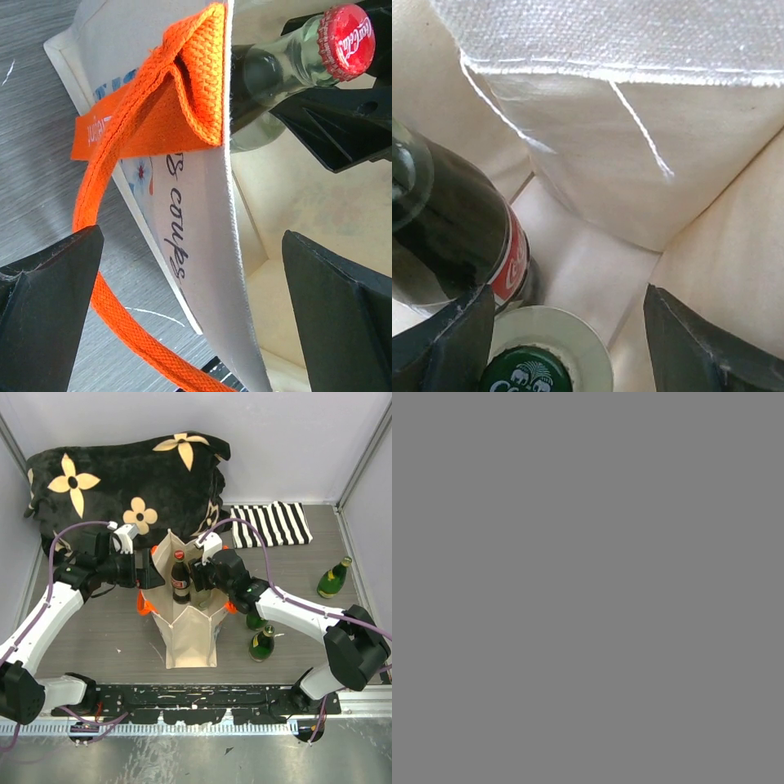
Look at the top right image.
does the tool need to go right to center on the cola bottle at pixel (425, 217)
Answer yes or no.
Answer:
No.
